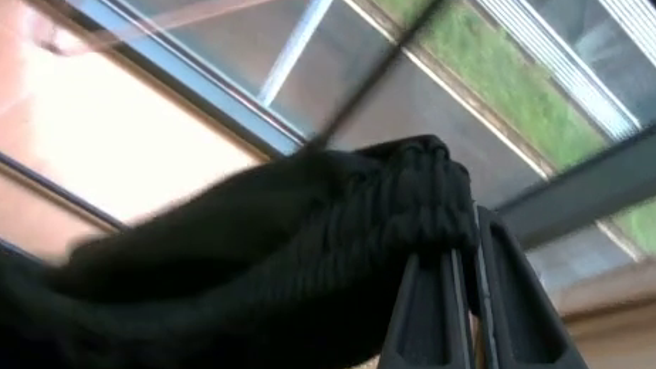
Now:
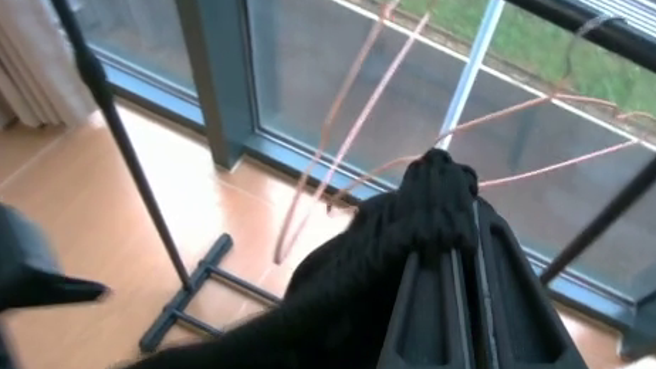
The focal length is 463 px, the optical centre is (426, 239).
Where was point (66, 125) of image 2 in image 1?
out of view
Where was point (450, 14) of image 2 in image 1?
out of view
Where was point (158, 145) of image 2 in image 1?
out of view
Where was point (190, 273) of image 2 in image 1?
out of view
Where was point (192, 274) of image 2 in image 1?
out of view
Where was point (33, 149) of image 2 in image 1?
out of view
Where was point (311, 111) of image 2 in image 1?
out of view
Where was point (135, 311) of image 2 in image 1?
out of view
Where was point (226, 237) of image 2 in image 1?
out of view
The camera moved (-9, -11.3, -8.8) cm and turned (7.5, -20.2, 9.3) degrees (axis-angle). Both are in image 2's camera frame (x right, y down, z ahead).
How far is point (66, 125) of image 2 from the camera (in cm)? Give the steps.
Same point in image 1: out of view, so can't triangulate
Depth by eye ≈ 143.6 cm
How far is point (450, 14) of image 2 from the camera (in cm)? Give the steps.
Same point in image 1: out of view, so can't triangulate
Depth by eye ≈ 91.5 cm
